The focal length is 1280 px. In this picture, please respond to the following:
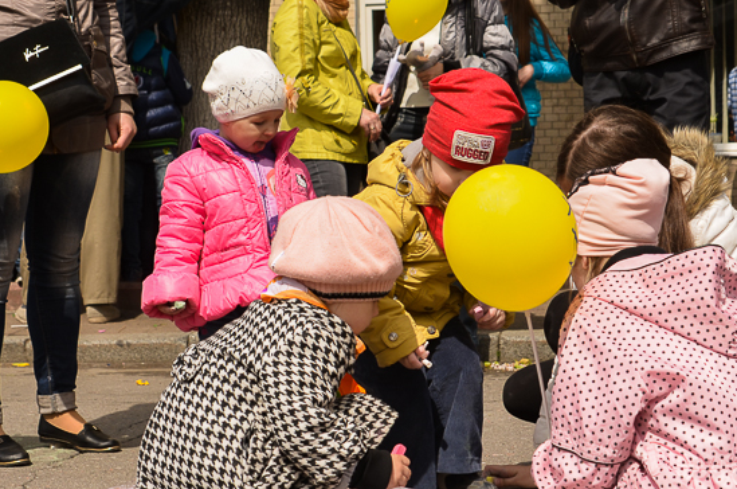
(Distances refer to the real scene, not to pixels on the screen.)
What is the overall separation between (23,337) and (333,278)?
4.47m

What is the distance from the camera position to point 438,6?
5.40m

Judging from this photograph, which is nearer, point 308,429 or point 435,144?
point 308,429

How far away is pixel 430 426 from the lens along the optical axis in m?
3.74

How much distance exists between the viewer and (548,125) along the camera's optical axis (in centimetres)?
1381

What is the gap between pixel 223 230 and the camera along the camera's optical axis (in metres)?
4.13

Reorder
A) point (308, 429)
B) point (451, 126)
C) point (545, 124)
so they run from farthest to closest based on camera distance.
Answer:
point (545, 124)
point (451, 126)
point (308, 429)

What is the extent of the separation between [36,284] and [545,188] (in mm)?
2266

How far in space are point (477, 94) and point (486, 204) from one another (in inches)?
25.2

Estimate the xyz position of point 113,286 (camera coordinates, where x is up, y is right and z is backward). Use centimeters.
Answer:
(-26, -154, -778)

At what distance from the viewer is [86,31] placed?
4.59 metres

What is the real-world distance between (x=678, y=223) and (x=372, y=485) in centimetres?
102

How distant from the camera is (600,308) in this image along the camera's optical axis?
2.97m

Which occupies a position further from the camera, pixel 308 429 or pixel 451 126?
pixel 451 126

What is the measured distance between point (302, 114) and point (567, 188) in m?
2.92

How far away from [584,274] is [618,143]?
1.17 feet

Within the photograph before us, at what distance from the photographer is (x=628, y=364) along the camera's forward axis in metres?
2.85

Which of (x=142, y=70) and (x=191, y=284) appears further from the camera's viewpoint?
(x=142, y=70)

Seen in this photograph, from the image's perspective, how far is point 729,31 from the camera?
14025mm

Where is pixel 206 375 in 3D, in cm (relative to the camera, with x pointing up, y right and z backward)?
(-32, -40, -315)

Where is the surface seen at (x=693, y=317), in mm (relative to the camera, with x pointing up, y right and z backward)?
(-170, 755, -2932)

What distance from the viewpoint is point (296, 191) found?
4.30 metres

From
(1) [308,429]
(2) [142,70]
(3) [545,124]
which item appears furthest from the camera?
(3) [545,124]
